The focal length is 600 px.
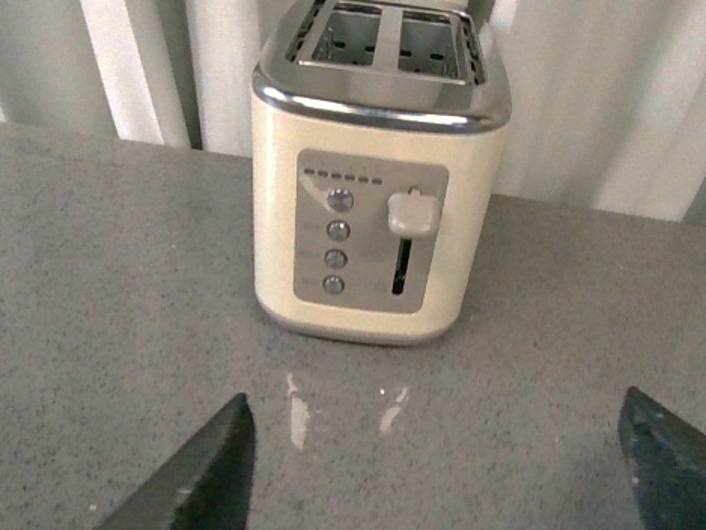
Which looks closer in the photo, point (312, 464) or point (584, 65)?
point (312, 464)

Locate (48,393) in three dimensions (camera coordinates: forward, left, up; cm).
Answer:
(40.8, 20.5, -8.7)

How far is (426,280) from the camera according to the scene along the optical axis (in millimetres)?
396

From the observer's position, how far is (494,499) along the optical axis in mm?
358

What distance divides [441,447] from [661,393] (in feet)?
0.613

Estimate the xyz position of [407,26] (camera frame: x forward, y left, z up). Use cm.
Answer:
(47.3, -4.3, 18.6)

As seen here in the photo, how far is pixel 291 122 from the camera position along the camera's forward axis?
1.131 feet

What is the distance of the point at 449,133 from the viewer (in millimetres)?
339

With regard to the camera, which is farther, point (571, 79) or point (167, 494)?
point (571, 79)

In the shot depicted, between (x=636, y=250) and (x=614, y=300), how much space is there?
10.0 centimetres

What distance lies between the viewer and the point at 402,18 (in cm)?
47.5

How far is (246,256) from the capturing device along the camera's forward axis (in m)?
0.542

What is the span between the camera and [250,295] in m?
0.500

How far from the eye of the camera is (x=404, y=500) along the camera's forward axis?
354mm

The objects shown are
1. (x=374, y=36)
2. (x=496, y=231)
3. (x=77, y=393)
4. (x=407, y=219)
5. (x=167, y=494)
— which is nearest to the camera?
(x=167, y=494)

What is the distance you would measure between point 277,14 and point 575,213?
0.378m

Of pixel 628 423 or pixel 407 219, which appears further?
pixel 407 219

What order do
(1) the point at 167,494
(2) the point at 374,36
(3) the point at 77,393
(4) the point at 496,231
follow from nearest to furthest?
(1) the point at 167,494 → (3) the point at 77,393 → (2) the point at 374,36 → (4) the point at 496,231

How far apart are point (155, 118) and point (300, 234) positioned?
0.321 meters

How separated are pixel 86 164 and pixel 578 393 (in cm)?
52.8

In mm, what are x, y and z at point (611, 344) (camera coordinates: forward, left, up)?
(490, -216, -66)

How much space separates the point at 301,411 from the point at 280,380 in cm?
3.2

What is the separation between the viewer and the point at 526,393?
0.437 meters
